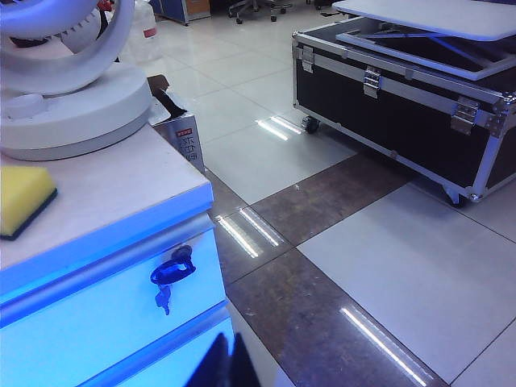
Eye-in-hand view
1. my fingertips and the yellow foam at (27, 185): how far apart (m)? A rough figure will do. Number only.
0.31
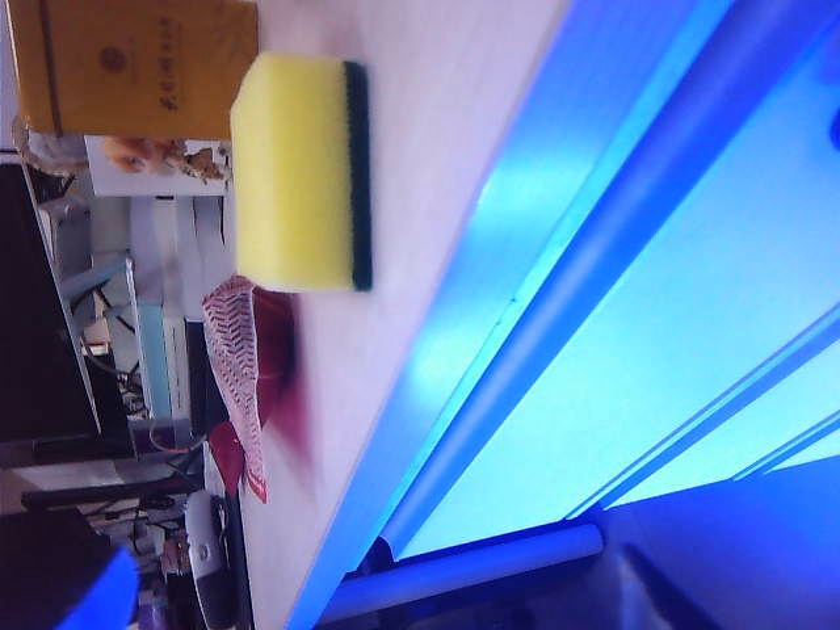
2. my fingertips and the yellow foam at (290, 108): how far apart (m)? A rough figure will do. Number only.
0.13
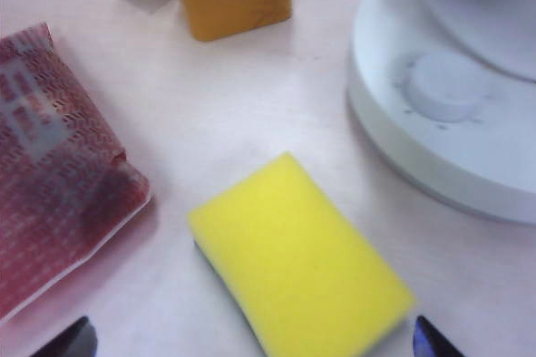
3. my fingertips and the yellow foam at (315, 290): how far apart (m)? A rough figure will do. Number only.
0.10
